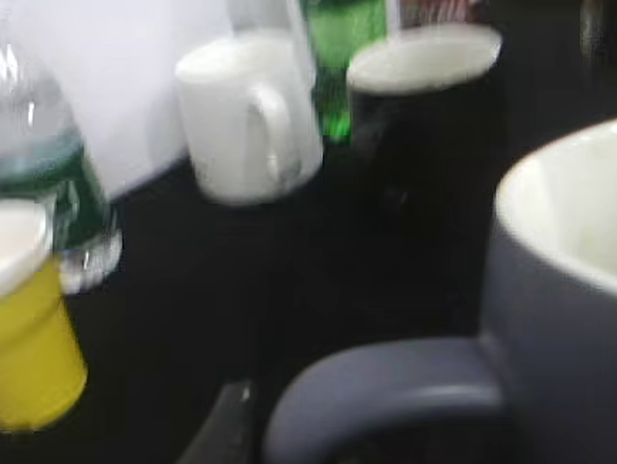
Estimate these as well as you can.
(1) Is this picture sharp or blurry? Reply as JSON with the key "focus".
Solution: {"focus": "blurry"}
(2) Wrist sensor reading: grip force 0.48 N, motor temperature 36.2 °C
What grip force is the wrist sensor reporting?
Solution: The reported grip force is 0.48 N.
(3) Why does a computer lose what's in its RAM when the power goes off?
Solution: Ordinary RAM is volatile, so it needs constant power to hold its data.
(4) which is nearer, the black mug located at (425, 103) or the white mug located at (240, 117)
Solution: the black mug
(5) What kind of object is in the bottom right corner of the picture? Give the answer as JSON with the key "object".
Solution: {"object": "mug"}
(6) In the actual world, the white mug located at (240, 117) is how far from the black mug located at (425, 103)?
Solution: 12.2cm
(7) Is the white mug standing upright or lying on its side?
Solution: Standing upright
